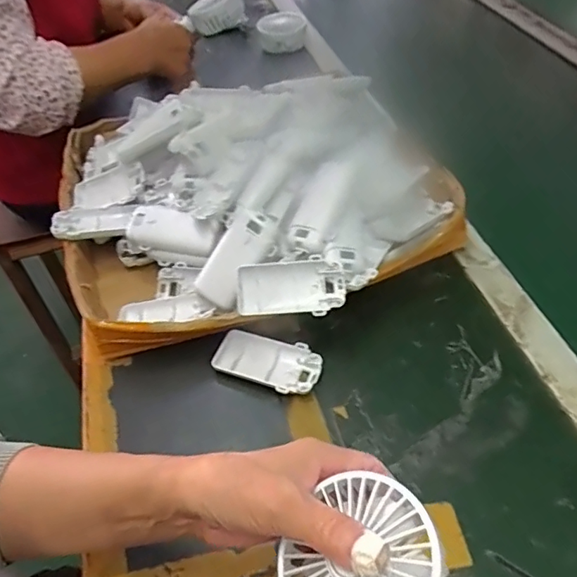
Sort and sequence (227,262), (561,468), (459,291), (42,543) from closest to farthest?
1. (42,543)
2. (561,468)
3. (227,262)
4. (459,291)

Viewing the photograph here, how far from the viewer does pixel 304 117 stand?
0.524 metres

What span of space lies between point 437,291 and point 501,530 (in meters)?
0.233

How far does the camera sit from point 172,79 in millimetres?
797

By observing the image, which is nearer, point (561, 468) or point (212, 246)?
point (561, 468)

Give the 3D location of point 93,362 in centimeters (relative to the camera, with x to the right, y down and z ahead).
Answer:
(-18.3, 6.9, 47.9)

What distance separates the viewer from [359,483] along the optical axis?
29.3 cm

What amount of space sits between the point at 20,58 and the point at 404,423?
0.621 meters

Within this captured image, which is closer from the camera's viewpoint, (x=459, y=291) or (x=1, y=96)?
(x=459, y=291)

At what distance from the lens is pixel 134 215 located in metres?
0.527

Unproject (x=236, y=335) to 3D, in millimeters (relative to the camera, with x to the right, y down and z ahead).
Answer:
(-49, 45, 487)

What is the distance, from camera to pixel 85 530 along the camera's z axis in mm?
308

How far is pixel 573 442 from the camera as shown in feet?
1.359

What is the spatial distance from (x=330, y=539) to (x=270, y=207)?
318 mm

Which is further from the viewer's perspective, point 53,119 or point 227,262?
point 53,119

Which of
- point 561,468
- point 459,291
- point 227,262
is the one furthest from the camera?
point 459,291

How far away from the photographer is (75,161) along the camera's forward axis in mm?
628

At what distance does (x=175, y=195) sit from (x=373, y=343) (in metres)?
0.252

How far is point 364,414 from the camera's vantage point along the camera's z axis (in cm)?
44.1

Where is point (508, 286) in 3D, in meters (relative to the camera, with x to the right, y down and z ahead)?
(0.226, -0.002, 0.525)

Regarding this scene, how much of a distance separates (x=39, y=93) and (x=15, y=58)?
0.153 ft

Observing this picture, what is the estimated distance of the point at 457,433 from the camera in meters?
0.428

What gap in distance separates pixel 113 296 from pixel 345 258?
9.65 inches
